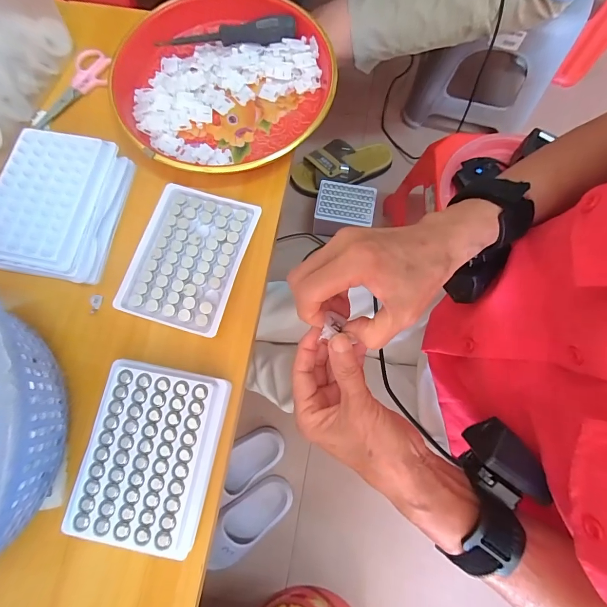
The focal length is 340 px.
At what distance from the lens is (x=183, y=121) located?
1.125 feet

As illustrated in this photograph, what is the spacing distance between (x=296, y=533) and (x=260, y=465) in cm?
20.2

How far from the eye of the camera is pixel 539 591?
21.5cm

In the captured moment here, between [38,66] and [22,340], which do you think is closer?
[22,340]

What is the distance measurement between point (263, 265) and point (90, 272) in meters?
0.15

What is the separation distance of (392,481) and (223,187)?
292mm

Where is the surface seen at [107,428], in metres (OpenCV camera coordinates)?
(-0.150, 0.096, 0.259)

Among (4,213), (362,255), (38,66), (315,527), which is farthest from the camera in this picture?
(315,527)

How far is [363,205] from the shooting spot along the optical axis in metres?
0.76

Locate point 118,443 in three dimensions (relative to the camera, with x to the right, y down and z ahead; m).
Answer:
(-0.141, 0.106, 0.257)

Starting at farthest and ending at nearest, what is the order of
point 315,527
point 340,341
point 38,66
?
point 315,527
point 38,66
point 340,341

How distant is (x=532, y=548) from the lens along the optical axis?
0.739ft

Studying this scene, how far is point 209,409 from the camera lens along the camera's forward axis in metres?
0.26

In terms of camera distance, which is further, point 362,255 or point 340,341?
point 340,341

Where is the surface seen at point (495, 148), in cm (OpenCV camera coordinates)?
(34.0, -27.4, 59.8)

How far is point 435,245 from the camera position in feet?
0.75

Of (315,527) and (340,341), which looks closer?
(340,341)

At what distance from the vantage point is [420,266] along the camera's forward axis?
0.22m

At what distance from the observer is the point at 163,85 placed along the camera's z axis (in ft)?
1.15

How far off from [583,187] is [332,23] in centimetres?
50.7

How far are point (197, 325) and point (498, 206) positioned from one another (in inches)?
10.09

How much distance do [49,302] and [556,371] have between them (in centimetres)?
43.1

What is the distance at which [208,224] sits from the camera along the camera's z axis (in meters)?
0.32
